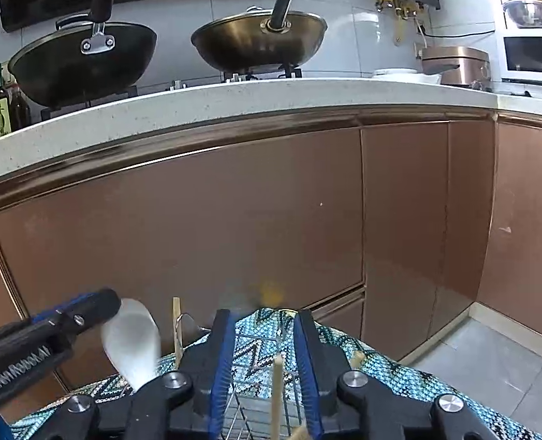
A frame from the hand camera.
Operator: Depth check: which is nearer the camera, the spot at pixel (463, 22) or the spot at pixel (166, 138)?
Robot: Between the spot at pixel (463, 22) and the spot at pixel (166, 138), the one closer to the camera is the spot at pixel (166, 138).
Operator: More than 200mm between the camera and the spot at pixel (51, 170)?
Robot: Yes.
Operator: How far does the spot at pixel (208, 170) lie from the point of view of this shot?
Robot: The camera is separated from the spot at pixel (208, 170) by 404mm.
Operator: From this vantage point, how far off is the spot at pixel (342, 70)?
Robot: Seen from the camera, the spot at pixel (342, 70) lies at a depth of 1137mm.
